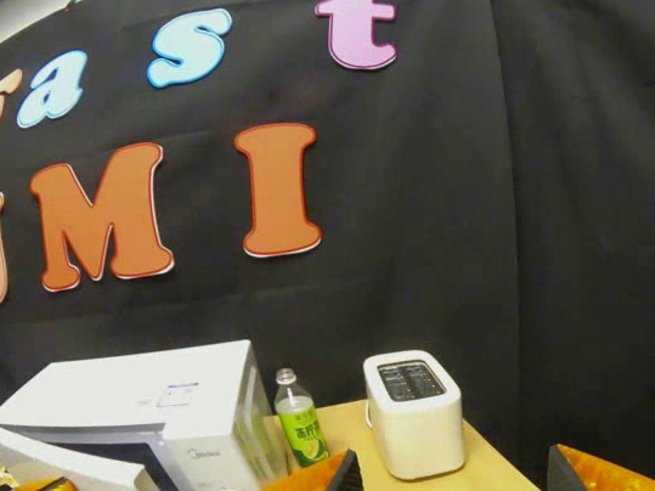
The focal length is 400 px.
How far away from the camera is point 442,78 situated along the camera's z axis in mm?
890

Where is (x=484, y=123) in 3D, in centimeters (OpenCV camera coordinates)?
(37.8, -36.7, 89.3)

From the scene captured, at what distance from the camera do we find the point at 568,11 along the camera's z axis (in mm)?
659

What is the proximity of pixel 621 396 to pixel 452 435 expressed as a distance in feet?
1.472

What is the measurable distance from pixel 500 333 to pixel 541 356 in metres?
0.134

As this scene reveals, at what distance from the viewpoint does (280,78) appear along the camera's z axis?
0.820 meters

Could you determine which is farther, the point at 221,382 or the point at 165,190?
the point at 165,190

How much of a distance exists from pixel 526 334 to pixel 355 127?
72.7cm

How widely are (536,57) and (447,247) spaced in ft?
2.029

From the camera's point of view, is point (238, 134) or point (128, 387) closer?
point (128, 387)

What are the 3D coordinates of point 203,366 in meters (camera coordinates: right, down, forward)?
(-0.190, 0.187, 0.522)

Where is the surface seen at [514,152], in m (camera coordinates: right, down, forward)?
(0.465, -0.287, 0.893)

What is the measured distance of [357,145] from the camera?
2.846 feet

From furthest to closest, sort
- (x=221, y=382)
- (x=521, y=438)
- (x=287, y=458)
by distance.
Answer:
(x=521, y=438)
(x=287, y=458)
(x=221, y=382)

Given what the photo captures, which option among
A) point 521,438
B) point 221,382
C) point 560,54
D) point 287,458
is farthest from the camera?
point 521,438

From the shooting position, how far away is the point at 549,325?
0.789 meters

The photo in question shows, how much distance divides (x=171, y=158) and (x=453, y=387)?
746mm

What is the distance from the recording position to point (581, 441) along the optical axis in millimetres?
663

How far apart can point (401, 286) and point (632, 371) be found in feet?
1.859

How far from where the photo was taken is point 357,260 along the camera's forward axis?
0.871 meters

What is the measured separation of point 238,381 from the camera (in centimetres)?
45.3

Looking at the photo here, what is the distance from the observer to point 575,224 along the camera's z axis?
716mm

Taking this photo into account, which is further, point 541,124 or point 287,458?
point 541,124
